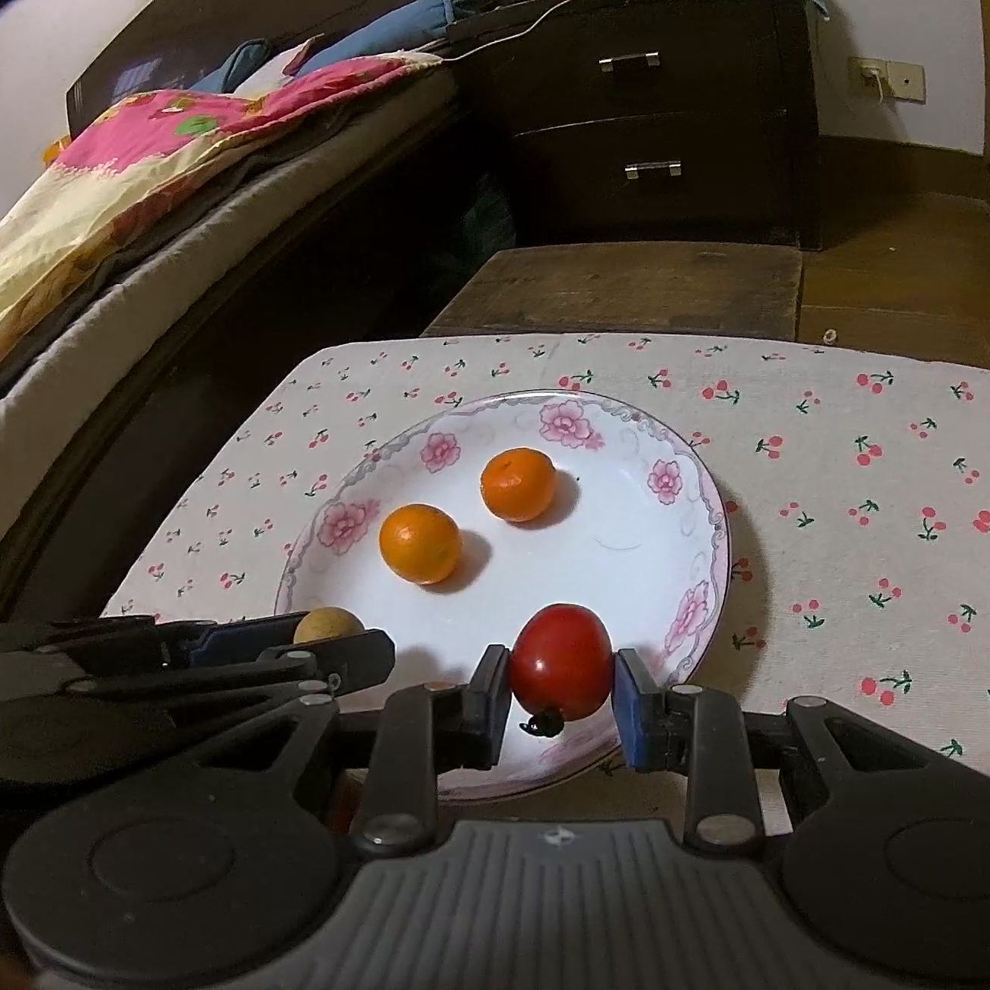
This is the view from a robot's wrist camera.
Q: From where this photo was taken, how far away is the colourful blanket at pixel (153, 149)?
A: 18.9 in
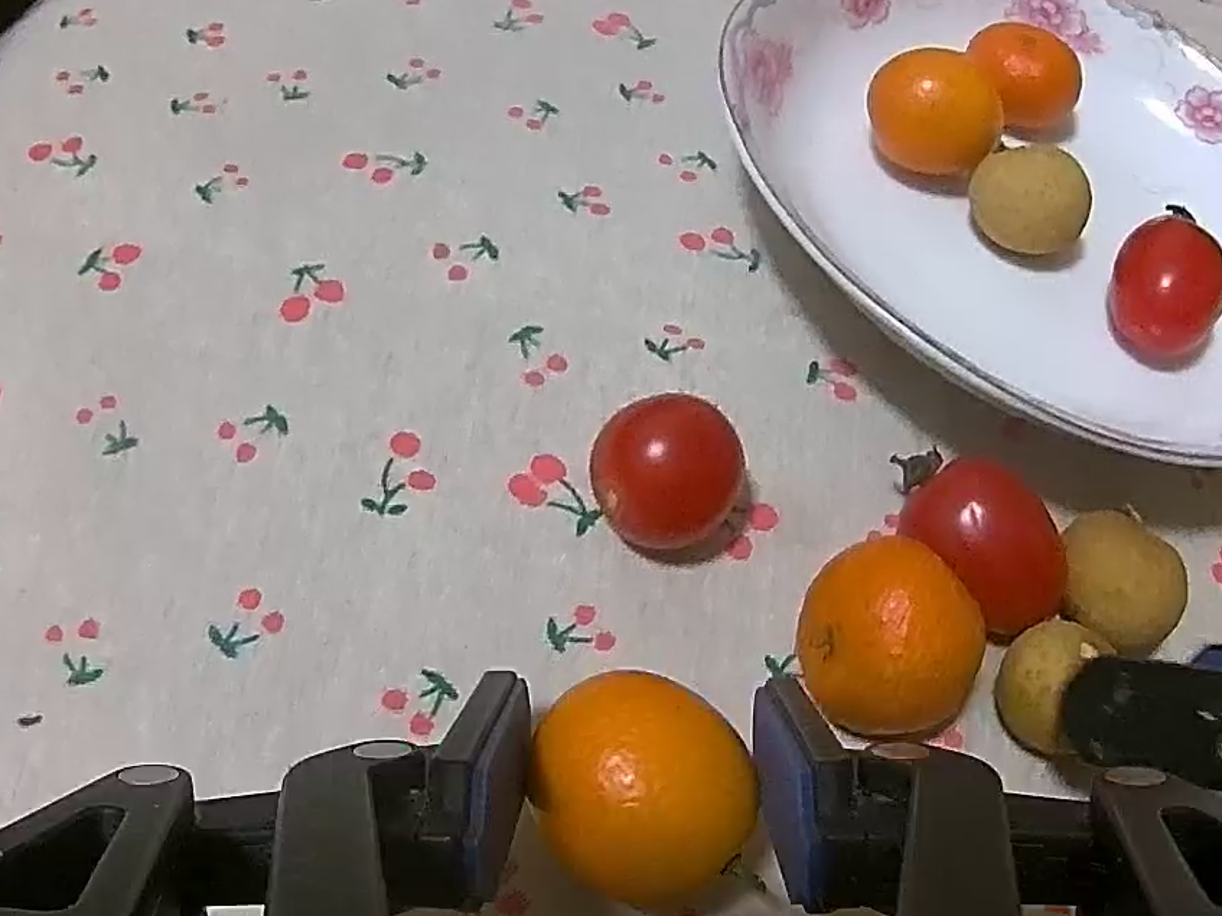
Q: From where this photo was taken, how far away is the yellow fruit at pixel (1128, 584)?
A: 7.8 in
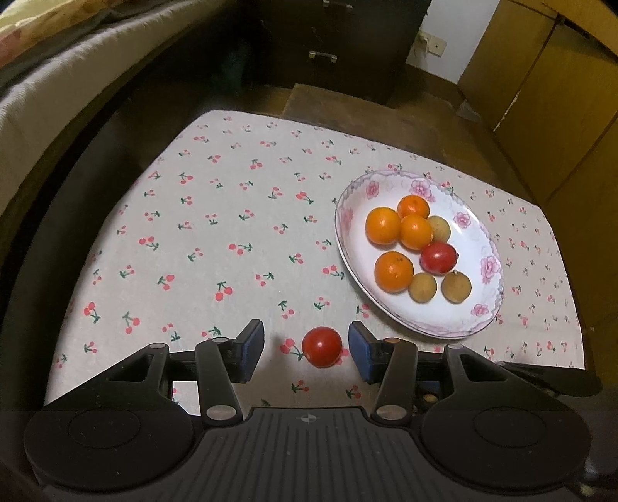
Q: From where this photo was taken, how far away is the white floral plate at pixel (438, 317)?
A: 9.5 in
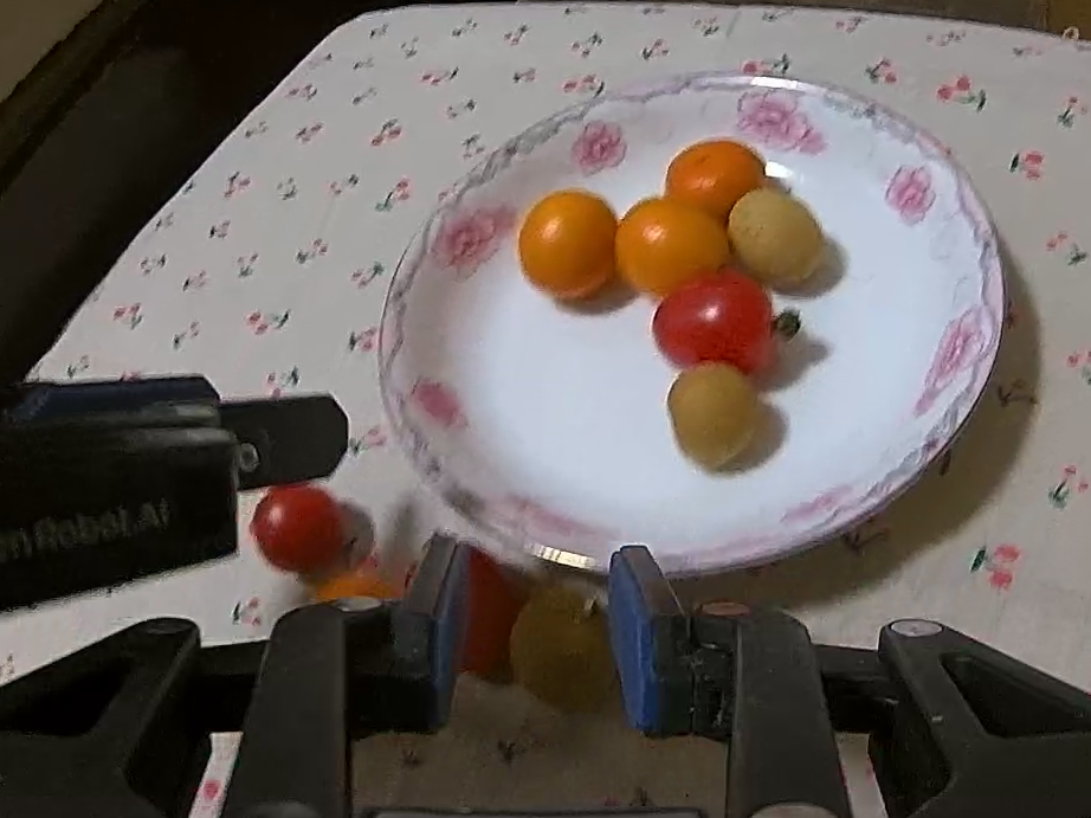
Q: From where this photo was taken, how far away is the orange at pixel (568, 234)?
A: 10.9 in
